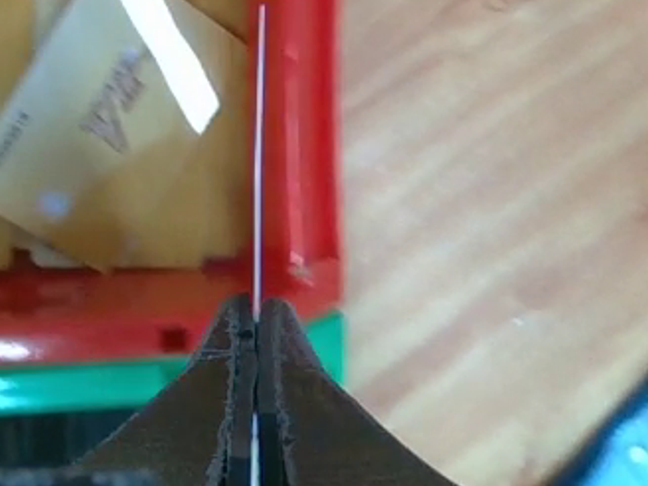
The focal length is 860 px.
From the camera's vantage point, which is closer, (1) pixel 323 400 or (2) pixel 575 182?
(1) pixel 323 400

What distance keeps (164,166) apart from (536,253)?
0.14 meters

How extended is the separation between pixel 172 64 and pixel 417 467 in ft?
0.66

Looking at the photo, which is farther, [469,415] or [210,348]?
[469,415]

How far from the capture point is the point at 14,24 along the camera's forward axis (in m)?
0.25

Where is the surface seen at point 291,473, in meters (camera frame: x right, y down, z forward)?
(-0.003, 0.021, 0.077)

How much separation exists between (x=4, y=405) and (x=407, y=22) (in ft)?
0.59

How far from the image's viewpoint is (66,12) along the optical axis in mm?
248

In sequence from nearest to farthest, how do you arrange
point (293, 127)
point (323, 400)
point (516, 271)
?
point (323, 400) < point (293, 127) < point (516, 271)

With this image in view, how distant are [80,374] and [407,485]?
0.14 meters

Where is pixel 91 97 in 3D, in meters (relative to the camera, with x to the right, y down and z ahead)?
(-0.071, -0.044, 0.256)

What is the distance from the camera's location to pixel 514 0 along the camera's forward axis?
30.2 centimetres

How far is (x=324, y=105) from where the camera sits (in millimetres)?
250

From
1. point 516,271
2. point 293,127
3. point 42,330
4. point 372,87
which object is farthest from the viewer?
point 516,271

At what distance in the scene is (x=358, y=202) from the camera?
0.30m

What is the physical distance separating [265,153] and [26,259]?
0.08 metres

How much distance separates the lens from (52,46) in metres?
0.25

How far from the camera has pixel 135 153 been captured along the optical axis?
0.862 ft

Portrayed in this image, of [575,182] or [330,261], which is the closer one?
[330,261]

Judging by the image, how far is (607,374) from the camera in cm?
33.0

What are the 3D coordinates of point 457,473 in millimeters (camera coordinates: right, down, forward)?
(48, 84, 320)

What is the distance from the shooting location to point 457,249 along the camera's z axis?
0.31 metres

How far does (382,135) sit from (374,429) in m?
0.21
